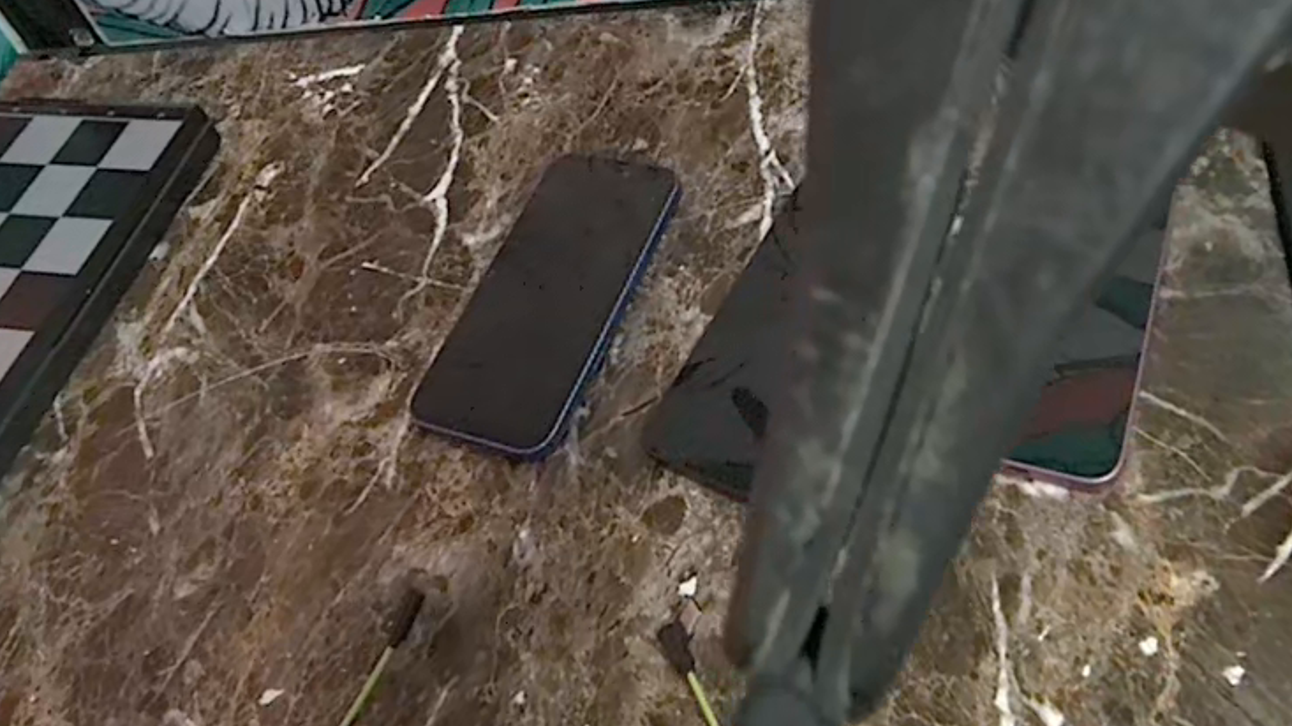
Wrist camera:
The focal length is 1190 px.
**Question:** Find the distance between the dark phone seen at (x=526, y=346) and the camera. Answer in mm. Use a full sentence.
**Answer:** Along the camera's viewing axis, the dark phone seen at (x=526, y=346) is 513mm out.

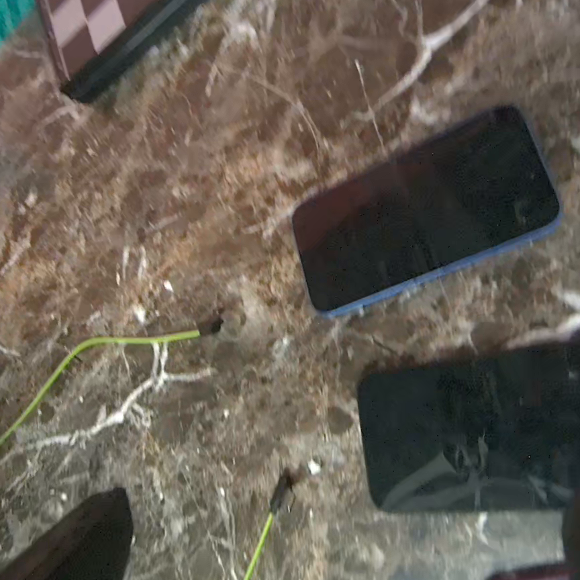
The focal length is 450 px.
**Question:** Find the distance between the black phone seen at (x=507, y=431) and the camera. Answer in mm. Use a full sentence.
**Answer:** Along the camera's viewing axis, the black phone seen at (x=507, y=431) is 224mm out.

